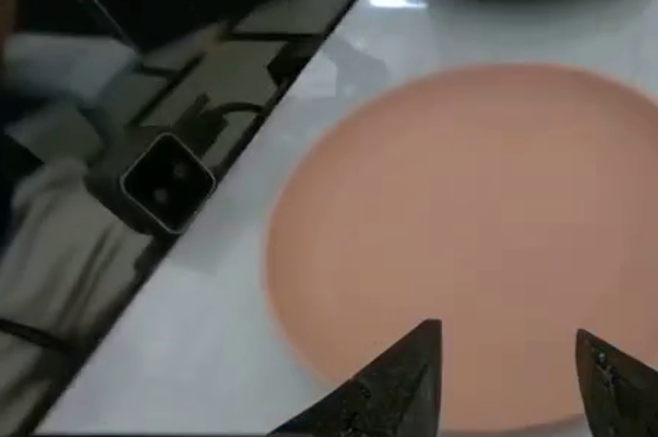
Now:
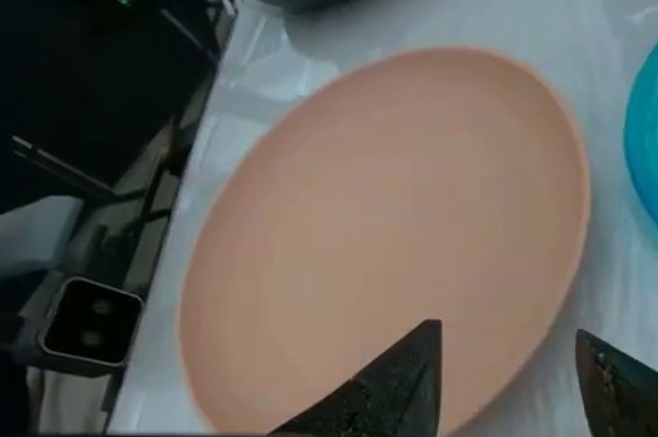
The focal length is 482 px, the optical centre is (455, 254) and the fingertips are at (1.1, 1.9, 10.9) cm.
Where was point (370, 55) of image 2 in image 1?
[513, 55]
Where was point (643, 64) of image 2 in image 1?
out of view
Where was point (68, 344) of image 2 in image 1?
[140, 192]
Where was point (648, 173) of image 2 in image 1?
out of view
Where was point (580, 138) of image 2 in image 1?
out of view
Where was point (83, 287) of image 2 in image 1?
[173, 144]
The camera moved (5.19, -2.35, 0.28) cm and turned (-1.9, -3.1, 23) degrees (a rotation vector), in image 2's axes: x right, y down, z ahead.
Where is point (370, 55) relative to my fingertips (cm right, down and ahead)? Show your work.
Match in image 1: (513, 55)
Lens distortion: small
With the camera's turn undone = (513, 55) rotated by (1.9, 3.1, -23) degrees = (453, 23)
Parallax in x = 453 - 370 = 83 px
Pixels from centre = 453 - 455 = -2 px
Depth = (focal length · move right - pixels from centre · move ahead) / parallax = (482 · 5.19 - (-2) · 0.28) / 83 = (2501.58 - (-0.56)) / 83 = 2502.14 / 83 = 30.1 cm
Right of the camera ≈ -5.4 cm
Down from the camera ≈ -12.6 cm
From the fingertips = (right, down, depth) - fingertips = (-5.4, -12.6, 30.1) - (1.1, 1.9, 10.9) = (-6.5, -14.5, 19.2) cm
Would the fingertips close on that exact spot? no
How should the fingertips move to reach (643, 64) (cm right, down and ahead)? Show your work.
Match in image 1: out of view, so can't triangulate
Estimated depth ≈ 19.0 cm
Right of the camera = (x - centre x) · depth / focal length = (643 - 455) · 19.0 / 482 = 7.4 cm
Down from the camera = (y - centre y) · depth / focal length = (64 - 254) · 19.0 / 482 = -7.5 cm
From the fingertips = (right, down, depth) - fingertips = (7.4, -7.5, 19.0) - (1.1, 1.9, 10.9) = (6.3, -9.4, 8.1) cm
Would the fingertips close on that exact spot? no
